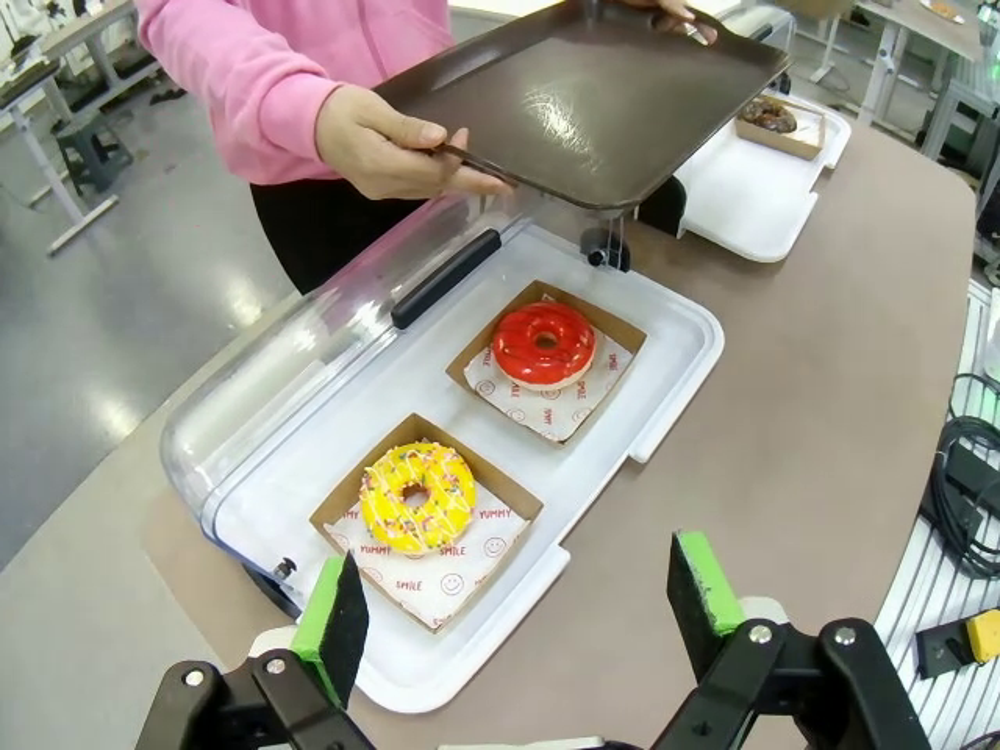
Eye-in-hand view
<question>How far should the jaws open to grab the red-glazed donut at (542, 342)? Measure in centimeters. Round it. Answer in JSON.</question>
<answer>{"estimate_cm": 9}</answer>
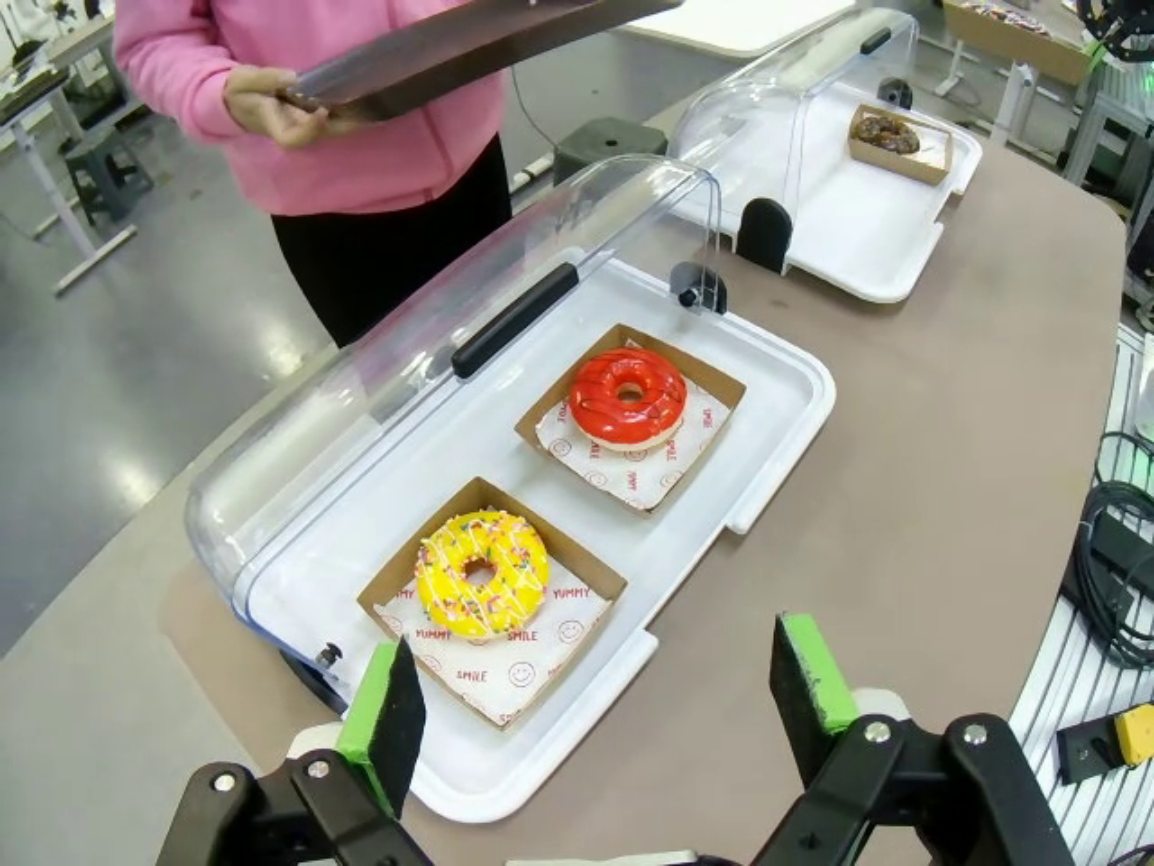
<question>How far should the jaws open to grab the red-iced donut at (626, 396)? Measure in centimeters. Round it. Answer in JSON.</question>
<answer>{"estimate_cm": 9}</answer>
